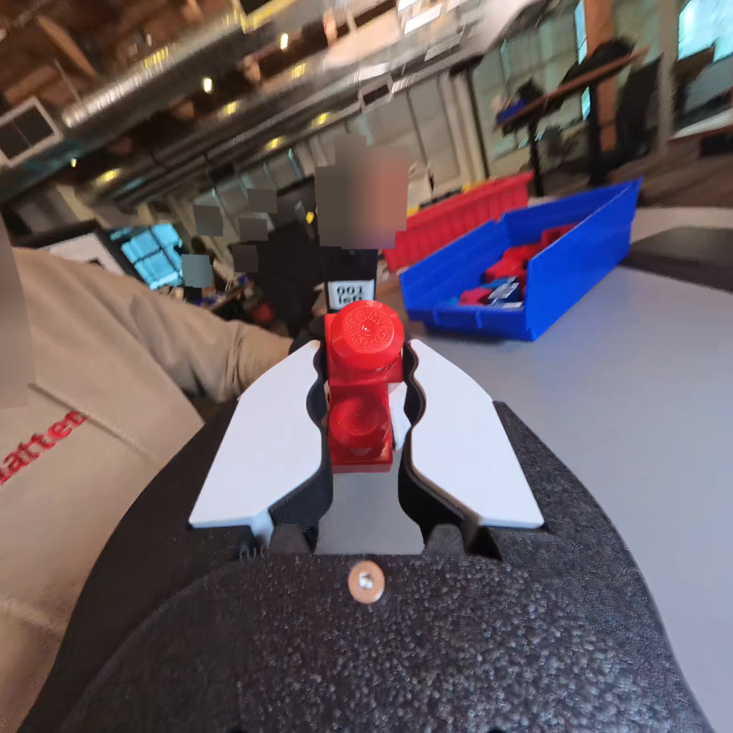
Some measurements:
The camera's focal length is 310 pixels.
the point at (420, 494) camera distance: 70 millimetres
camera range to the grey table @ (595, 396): 265 millimetres
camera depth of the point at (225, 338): 425 millimetres
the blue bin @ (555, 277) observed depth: 352 millimetres
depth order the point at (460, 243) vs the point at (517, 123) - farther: the point at (517, 123)
